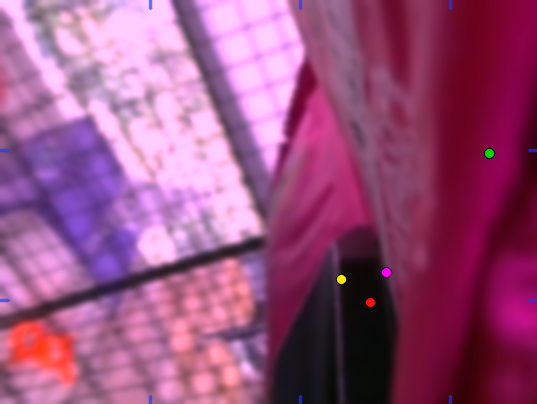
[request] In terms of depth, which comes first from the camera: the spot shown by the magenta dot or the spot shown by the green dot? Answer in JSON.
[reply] {"value": "spot shown by the green dot"}
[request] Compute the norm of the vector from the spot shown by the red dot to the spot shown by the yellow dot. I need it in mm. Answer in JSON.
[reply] {"value_mm": 7}
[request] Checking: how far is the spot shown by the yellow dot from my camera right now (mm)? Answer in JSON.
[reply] {"value_mm": 79}
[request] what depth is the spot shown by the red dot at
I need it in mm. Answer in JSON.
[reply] {"value_mm": 74}
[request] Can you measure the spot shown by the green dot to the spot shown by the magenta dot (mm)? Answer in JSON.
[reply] {"value_mm": 34}
